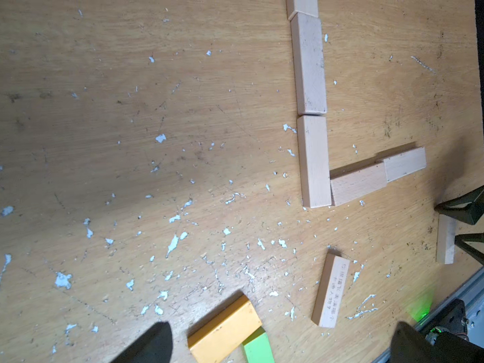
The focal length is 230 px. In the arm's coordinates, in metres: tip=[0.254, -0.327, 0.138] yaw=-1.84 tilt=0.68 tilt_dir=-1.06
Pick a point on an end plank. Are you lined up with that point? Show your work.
End plank: pixel (445, 251)
Where the gripper would land if lowered straight down: (206, 264)
Gap right in the image ≈ 0.373 m
Gap up in the image ≈ -0.024 m (measured parallel to the ground, though from here the point appears above the landing spot)
Image right, in the arm's axes = (cos(yaw), sin(yaw)) = (cos(-1.84), sin(-1.84)) = (-0.266, -0.964)
Image up, in the arm's axes = (-sin(yaw), cos(yaw)) = (0.964, -0.266)
Move = gap right · image right + gap up · image up = 0.373 · (-0.266, -0.964) + (-0.024) · (0.964, -0.266) = (-0.122, -0.353) m
Target = tip + move = (0.254, -0.327) + (-0.122, -0.353) = (0.132, -0.680) m
Length of the move = √((-0.122)² + (-0.353)²) = 0.373 m
Lined up (within 0.02 m)? 0.373 ≥ 0.02, so no
